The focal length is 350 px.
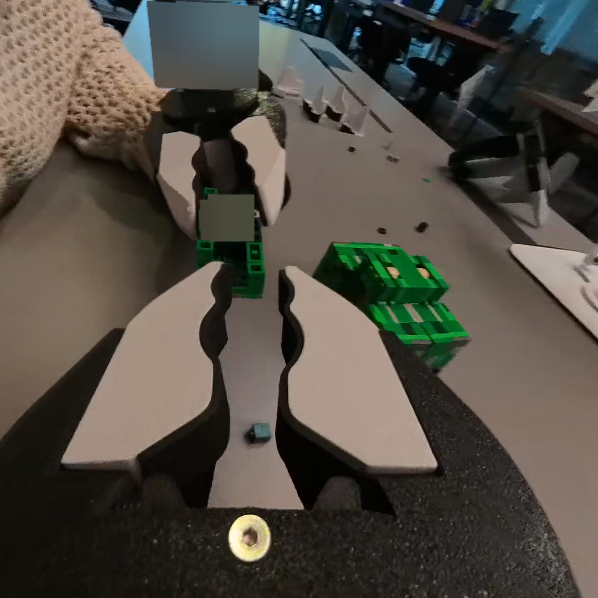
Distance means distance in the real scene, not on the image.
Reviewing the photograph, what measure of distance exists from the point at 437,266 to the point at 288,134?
30.5cm

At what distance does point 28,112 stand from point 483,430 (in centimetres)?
34.2

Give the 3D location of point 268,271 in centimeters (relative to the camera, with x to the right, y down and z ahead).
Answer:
(-2.9, -2.4, 30.0)

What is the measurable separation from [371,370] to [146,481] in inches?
2.06

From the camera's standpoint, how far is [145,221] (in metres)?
0.291

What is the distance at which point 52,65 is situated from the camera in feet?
0.856

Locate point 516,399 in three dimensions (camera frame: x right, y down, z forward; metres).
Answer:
(0.163, 0.077, 0.297)

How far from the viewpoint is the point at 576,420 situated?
0.304 metres

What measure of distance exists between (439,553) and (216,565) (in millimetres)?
30

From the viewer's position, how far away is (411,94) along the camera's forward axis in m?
3.891

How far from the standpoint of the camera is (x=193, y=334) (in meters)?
0.088

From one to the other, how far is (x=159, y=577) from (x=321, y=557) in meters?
0.022

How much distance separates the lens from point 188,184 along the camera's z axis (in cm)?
20.0

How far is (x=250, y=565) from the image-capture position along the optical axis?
4.7 cm

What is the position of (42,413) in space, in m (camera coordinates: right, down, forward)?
(-0.052, 0.023, 0.064)

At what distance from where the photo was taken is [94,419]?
6.5 centimetres

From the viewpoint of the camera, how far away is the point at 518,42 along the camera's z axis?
3164 millimetres

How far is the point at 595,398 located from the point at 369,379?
343mm
